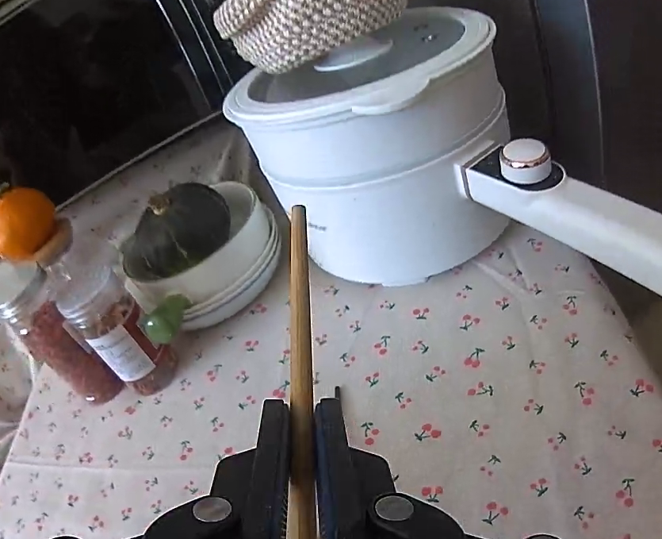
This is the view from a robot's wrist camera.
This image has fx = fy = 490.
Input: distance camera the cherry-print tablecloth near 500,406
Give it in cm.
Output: Roughly 30.2 centimetres from the viewpoint.
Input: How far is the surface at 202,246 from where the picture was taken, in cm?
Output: Roughly 43.6 centimetres.
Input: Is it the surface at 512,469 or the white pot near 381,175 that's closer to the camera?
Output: The surface at 512,469.
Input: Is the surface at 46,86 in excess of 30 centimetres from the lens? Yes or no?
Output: Yes
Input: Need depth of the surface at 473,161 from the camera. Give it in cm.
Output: The depth is 33.3 centimetres.
